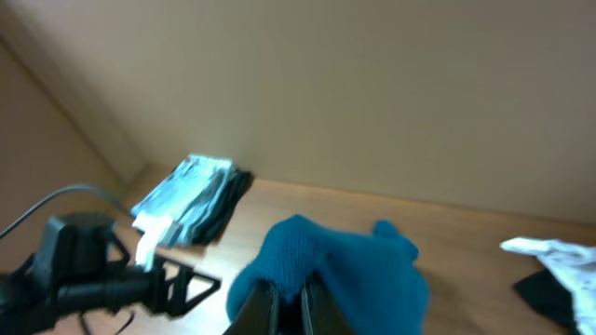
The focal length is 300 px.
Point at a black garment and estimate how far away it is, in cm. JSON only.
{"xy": [538, 288], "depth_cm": 56.1}
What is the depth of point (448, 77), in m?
0.494
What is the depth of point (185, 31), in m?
0.616
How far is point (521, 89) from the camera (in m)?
0.467
